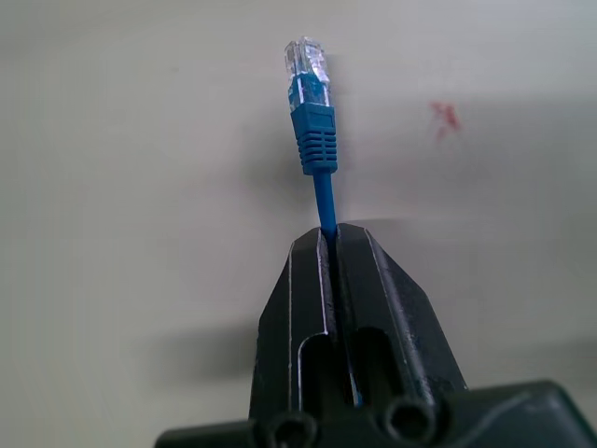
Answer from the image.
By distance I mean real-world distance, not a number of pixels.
Input: I'd like to know the distance between pixel x=233, y=142 and pixel x=307, y=341.
Output: 78 millimeters
Input: depth of pixel x=312, y=315
Output: 66 millimeters
Input: Tell me the distance from the camera to pixel x=307, y=341.
Output: 62 millimeters
Input: What depth would a depth sensor at the camera report for pixel x=233, y=142?
Output: 121 millimeters
Input: Pixel x=444, y=110: less than 300 millimeters from camera?
Output: yes
